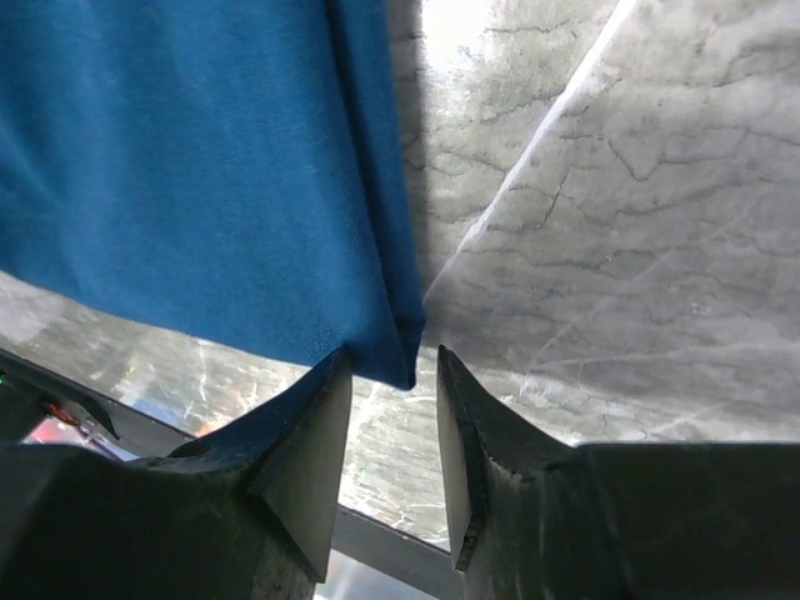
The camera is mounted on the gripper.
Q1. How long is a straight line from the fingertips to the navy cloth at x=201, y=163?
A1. Around 75 mm

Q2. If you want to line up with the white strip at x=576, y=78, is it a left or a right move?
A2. Right

